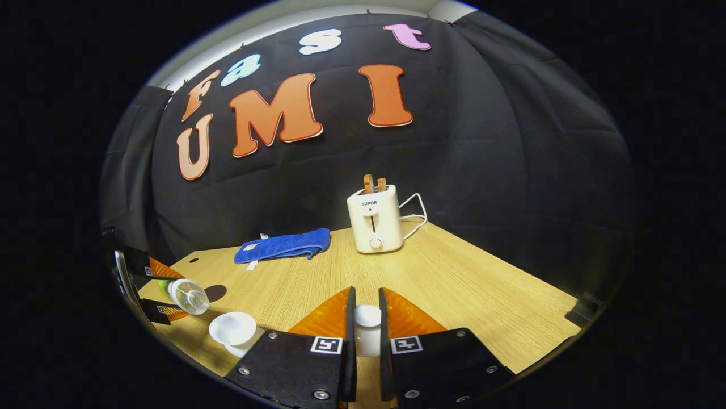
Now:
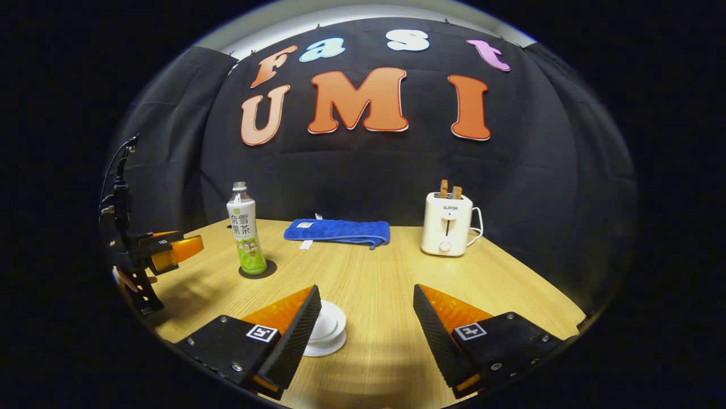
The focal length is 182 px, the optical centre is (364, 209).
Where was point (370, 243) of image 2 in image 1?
[307, 253]
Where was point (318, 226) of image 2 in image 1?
[261, 246]
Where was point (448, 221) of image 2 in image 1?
[371, 217]
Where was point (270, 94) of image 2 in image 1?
[197, 125]
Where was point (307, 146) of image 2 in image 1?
[236, 171]
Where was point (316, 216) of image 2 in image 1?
[262, 236]
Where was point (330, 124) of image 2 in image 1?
[251, 145]
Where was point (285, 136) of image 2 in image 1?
[216, 164]
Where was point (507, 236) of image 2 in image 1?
[458, 215]
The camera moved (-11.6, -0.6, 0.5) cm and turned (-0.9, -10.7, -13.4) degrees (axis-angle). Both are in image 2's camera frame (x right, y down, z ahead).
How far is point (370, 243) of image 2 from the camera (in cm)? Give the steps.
Same point in image 1: (307, 253)
Lens distortion: too large to triangulate
Depth: about 54.5 cm
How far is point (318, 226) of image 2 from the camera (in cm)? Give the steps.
Same point in image 1: (261, 246)
Lens distortion: too large to triangulate
Depth: about 60.9 cm
